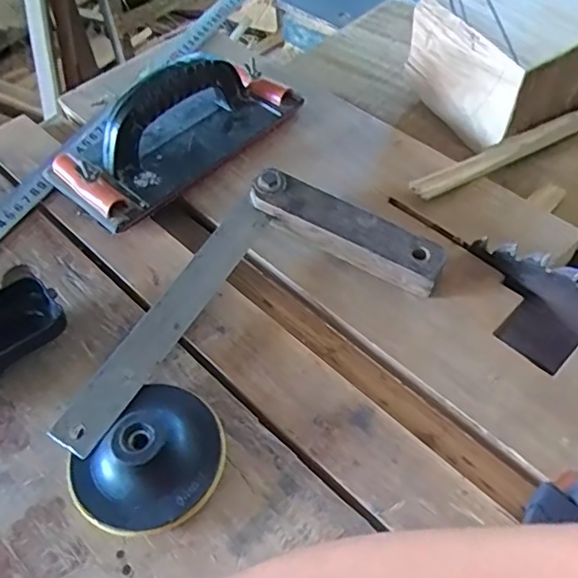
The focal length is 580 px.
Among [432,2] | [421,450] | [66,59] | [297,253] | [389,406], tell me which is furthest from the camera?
[66,59]

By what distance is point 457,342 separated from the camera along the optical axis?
39.4 centimetres

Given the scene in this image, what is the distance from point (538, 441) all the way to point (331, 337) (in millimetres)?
148

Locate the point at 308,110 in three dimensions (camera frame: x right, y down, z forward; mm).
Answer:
(19, -169, 551)

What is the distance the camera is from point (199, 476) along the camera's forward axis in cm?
33.0

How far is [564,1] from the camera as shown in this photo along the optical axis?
511 millimetres

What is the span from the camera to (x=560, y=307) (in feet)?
1.373

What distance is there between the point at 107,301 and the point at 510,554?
1.030ft

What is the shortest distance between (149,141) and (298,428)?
28.3cm

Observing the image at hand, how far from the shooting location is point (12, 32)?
2000 mm

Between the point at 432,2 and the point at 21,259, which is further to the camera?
the point at 432,2

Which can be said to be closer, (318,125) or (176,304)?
(176,304)

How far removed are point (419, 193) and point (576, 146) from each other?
199mm

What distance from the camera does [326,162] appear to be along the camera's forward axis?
540 millimetres

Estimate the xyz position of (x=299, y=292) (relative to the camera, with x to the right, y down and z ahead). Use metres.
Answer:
(0.008, 0.003, 0.436)

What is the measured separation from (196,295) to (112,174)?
0.507 feet

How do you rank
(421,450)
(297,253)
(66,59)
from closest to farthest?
(421,450), (297,253), (66,59)

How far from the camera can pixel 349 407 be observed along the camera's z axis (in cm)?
36.9

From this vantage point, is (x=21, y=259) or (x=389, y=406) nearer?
(x=389, y=406)

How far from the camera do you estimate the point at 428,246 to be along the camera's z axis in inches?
16.42

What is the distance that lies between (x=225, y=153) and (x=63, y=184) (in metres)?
0.141

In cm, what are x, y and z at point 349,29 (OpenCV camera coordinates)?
(7.3, -31.5, 70.6)

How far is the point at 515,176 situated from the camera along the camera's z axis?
21.22 inches
